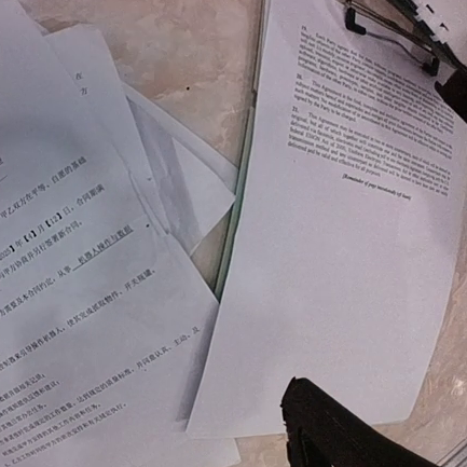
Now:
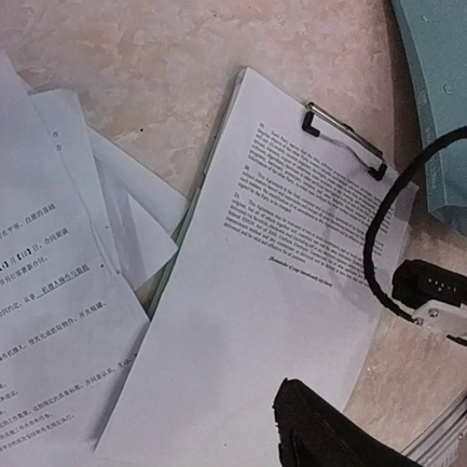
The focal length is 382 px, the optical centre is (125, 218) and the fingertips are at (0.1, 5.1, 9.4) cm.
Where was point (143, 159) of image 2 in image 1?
[190, 122]
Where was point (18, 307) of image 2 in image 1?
[52, 284]
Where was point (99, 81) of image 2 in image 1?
[138, 31]
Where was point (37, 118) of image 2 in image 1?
[55, 60]
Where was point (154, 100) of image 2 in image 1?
[203, 55]
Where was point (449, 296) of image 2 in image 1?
out of view
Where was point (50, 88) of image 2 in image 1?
[68, 26]
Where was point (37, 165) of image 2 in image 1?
[60, 113]
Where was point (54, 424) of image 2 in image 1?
[103, 415]
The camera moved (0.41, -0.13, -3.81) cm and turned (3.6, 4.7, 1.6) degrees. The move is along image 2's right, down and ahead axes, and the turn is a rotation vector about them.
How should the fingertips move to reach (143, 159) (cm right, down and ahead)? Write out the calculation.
Same point in image 1: (190, 122)
Lens distortion: too large to triangulate
Estimated depth: about 25.4 cm
Right of the camera = (x - centre x) * depth / focal length = (143 - 125) * 25.4 / 382 = 1.2 cm
Down from the camera = (y - centre y) * depth / focal length = (159 - 218) * 25.4 / 382 = -3.9 cm
Offset = (right, down, depth) - fingertips = (1.2, -3.9, 25.4) - (0.1, 5.1, 9.4) = (1.1, -9.0, 16.0) cm
Would the fingertips close on that exact spot? no
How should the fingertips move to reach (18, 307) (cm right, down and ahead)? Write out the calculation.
Same point in image 1: (52, 284)
Lens distortion: too large to triangulate
Estimated depth: about 23.7 cm
Right of the camera: about -6.9 cm
Down from the camera: about 5.8 cm
Offset = (right, down, depth) - fingertips = (-6.9, 5.8, 23.7) - (0.1, 5.1, 9.4) = (-7.0, 0.7, 14.3) cm
Would the fingertips close on that exact spot? no
